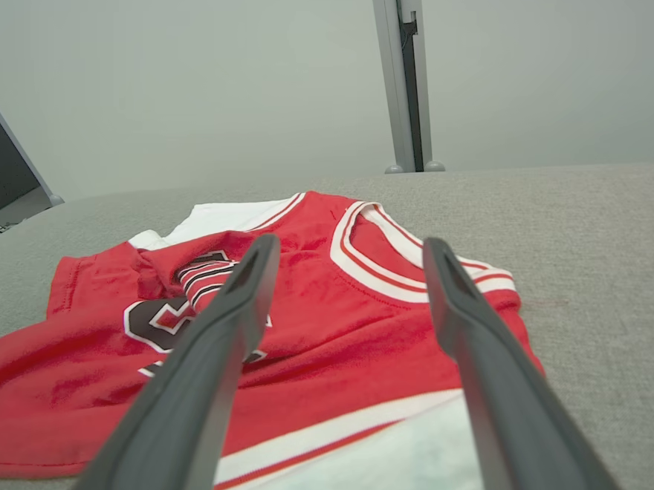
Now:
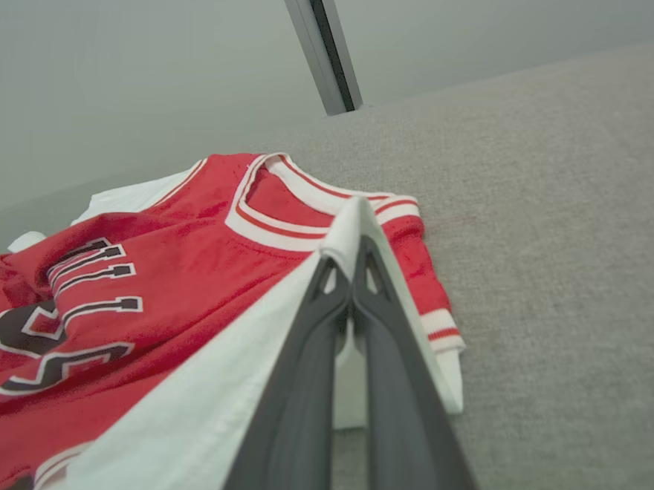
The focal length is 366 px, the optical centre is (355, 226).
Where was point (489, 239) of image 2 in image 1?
[580, 325]
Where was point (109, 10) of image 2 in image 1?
[227, 42]
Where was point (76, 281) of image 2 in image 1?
[213, 288]
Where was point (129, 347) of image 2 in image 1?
[262, 355]
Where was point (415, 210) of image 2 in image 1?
[512, 285]
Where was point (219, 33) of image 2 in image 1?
[317, 78]
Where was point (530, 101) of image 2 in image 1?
[616, 199]
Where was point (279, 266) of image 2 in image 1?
[385, 311]
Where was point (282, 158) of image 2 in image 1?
[376, 207]
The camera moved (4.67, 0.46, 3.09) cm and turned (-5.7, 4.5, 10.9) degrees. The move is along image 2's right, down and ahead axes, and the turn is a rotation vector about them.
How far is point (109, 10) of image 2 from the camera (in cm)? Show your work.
Same point in image 1: (227, 42)
Lens distortion: too large to triangulate
Estimated depth ~ 56.9 cm
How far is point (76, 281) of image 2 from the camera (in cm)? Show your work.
Same point in image 1: (213, 288)
Lens distortion: small
Corrected for the turn = (213, 288) rotated by (5.7, -4.5, -10.9) degrees = (193, 281)
Parallax in x = 193 - 76 = 117 px
Pixels from centre = 193 - 355 = -162 px
Depth = (focal length * move right - pixels from centre * move ahead) / parallax = (366 * 4.67 - (-162) * 3.09) / 117 = (1709.22 - (-500.58)) / 117 = 2209.8 / 117 = 18.9 cm
